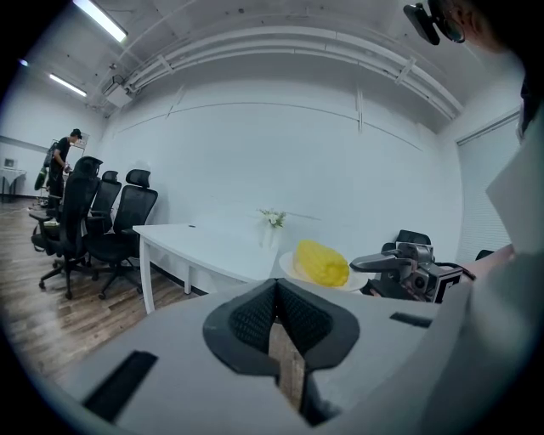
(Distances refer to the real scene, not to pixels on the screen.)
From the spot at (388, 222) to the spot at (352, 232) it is 41.8cm.
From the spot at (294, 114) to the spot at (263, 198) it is 94.9cm.
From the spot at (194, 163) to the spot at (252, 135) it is 70.3cm.
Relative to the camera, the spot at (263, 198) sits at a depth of 114.0cm.
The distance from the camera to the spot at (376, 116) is 101.6cm.
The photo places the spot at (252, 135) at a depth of 115.4cm.
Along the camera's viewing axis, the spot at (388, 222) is 101.5cm out.
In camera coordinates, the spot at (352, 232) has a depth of 105.7cm.
